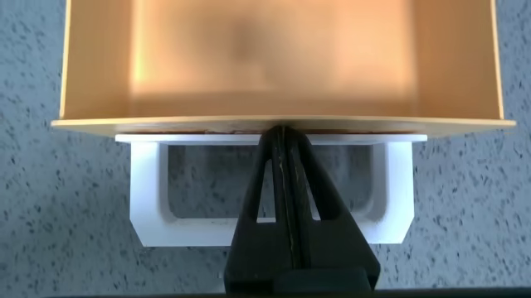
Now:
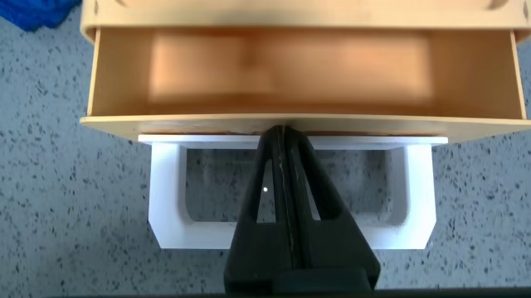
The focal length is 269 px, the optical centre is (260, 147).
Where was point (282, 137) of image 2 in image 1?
on the gripper
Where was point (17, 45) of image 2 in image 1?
out of view
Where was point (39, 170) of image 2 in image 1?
[27, 67]
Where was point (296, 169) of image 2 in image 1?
on the gripper
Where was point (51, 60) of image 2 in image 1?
out of view
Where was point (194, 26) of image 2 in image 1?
out of view
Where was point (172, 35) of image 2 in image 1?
out of view
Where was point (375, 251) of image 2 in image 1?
hidden
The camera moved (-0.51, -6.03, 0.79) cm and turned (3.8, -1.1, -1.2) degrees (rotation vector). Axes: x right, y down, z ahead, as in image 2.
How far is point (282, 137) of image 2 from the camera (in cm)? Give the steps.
Same point in image 1: it moves with the camera, so can't triangulate
Depth by eye ≈ 10.9 cm
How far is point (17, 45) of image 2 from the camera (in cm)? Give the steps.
Same point in image 1: out of view, so can't triangulate
Depth by eye ≈ 19.0 cm
